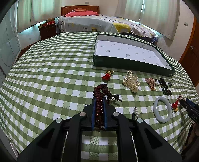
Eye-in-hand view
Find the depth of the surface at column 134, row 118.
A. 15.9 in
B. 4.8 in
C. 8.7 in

B

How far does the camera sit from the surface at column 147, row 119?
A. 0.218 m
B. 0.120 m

B

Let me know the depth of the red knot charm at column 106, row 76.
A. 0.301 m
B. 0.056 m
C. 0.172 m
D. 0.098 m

C

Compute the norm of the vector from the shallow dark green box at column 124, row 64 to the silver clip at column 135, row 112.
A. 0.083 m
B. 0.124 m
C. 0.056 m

B

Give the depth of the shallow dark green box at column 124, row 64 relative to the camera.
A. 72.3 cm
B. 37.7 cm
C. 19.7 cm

C

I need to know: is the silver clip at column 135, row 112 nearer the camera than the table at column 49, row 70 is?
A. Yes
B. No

A

